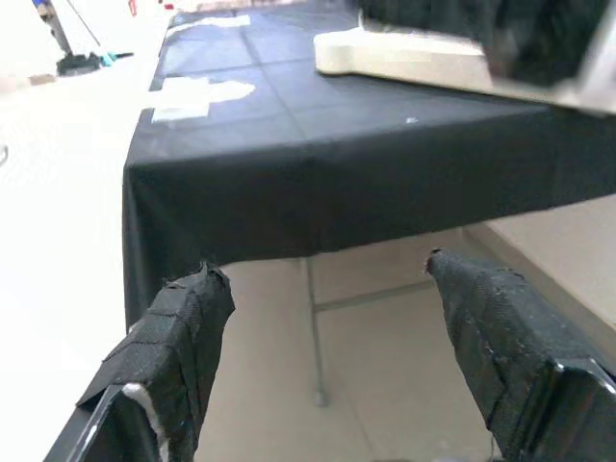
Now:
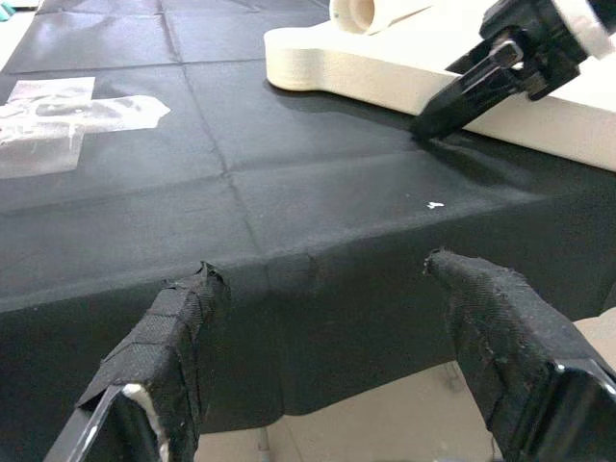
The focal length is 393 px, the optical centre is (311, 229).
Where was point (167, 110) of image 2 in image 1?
[253, 87]
